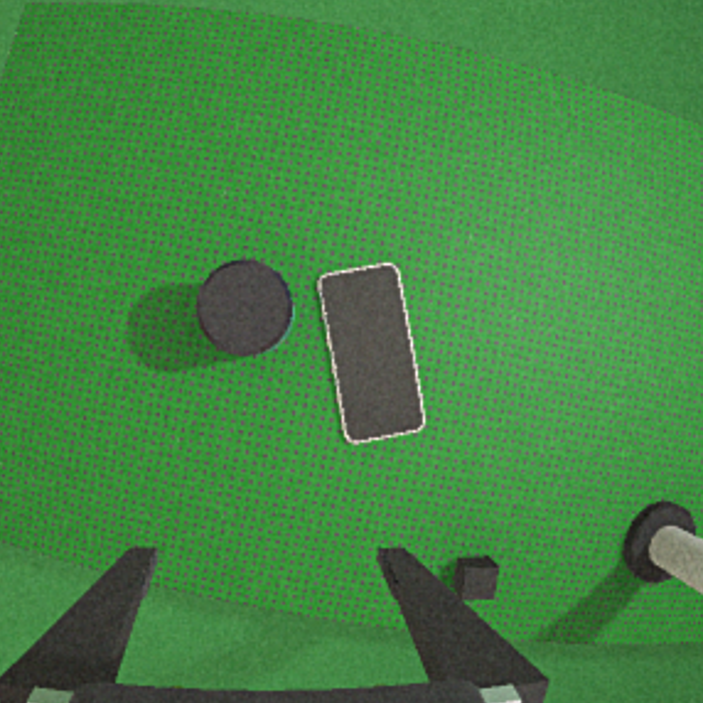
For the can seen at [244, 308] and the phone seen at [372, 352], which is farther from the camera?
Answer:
The phone
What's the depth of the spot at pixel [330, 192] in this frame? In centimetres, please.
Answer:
Approx. 55.8 centimetres
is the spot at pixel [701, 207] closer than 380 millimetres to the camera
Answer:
No
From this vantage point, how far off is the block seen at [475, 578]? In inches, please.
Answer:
Approx. 21.1 inches
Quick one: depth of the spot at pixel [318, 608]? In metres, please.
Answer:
Approx. 0.557 metres
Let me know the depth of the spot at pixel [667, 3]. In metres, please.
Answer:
Approx. 1.470 metres
